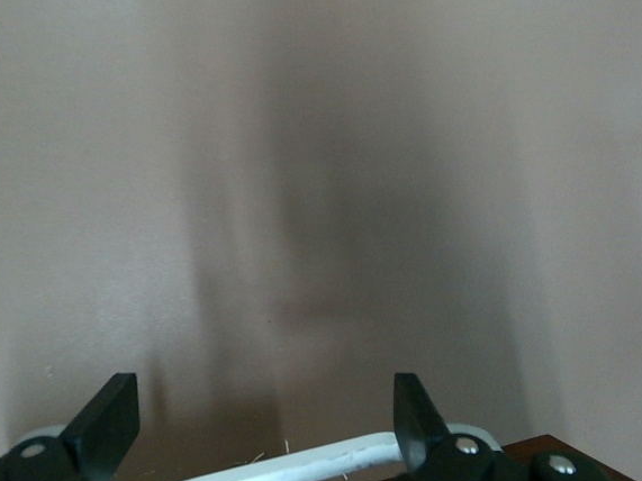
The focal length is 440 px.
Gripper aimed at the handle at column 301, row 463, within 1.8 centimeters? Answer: No
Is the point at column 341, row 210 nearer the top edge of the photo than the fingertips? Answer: Yes
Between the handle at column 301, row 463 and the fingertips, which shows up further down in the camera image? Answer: The handle at column 301, row 463
